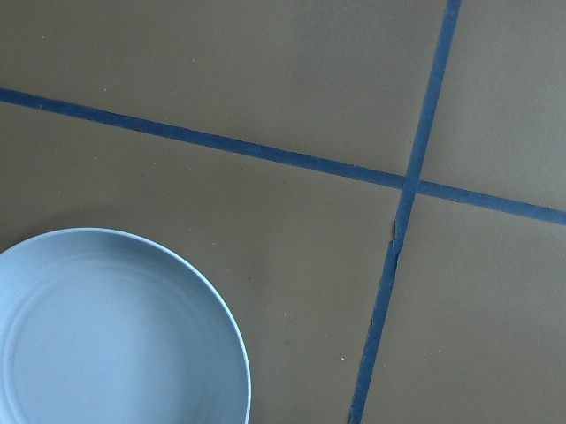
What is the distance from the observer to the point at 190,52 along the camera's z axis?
0.309m

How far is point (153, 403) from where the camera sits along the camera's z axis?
1.027 ft

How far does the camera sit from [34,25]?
311mm

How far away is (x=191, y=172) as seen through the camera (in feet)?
1.024

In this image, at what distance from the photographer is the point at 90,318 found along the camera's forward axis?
0.312 meters

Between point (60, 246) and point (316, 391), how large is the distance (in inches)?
8.60

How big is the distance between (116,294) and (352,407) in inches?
7.90

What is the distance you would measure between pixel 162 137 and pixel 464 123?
0.747 feet

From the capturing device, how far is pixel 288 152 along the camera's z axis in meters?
0.309

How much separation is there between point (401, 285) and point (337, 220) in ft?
0.227

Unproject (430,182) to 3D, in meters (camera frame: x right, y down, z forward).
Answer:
(0.110, -0.021, 0.307)

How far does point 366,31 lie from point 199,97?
134mm

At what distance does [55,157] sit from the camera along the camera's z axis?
315 mm

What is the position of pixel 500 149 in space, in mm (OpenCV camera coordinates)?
(161, -46, 305)

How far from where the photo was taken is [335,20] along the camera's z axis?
0.305 metres

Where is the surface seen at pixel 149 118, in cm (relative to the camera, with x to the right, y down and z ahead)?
(-10.3, -7.0, 31.1)

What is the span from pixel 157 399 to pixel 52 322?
9.9cm

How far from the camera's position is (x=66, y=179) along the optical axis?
1.035 ft
